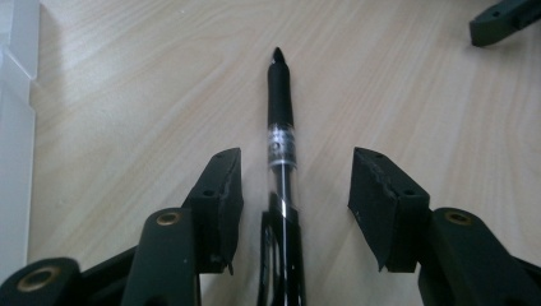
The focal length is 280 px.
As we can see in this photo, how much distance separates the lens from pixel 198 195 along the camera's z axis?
68 millimetres

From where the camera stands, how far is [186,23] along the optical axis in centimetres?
16.7

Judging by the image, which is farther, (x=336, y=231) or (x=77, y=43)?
(x=77, y=43)

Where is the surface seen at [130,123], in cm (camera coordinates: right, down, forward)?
(-6.4, -1.4, 12.7)

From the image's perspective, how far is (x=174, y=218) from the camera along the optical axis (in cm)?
6.5

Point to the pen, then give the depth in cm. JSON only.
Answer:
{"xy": [281, 153], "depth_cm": 10.8}

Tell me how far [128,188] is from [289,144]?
6.7 centimetres

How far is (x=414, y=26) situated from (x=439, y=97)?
0.063 m

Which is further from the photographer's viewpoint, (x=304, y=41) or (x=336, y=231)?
(x=304, y=41)

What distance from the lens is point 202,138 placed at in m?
0.125

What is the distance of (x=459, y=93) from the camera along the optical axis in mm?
149

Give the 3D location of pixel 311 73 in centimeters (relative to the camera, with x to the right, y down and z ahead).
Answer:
(2.2, -4.4, 15.1)

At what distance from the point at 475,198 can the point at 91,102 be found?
179mm

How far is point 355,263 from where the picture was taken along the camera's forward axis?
3.94 inches

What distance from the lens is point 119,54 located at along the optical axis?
0.149m

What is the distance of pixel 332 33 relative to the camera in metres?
0.170

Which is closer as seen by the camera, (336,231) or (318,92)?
(336,231)

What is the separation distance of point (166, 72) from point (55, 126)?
56 millimetres
